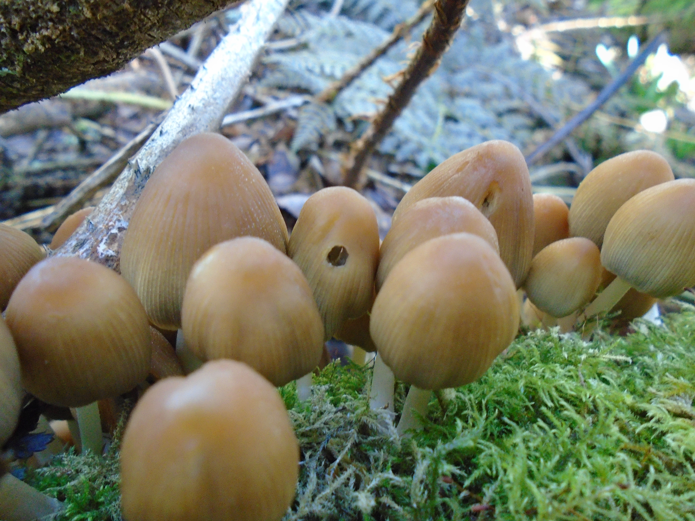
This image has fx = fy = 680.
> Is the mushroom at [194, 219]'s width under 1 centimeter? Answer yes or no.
No
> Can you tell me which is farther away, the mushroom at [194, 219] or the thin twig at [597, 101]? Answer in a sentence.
Of the mushroom at [194, 219] and the thin twig at [597, 101], the more distant from the viewpoint is the thin twig.
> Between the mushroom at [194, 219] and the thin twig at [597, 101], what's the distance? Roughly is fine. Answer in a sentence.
The mushroom at [194, 219] and the thin twig at [597, 101] sit about 21 centimeters from each other.
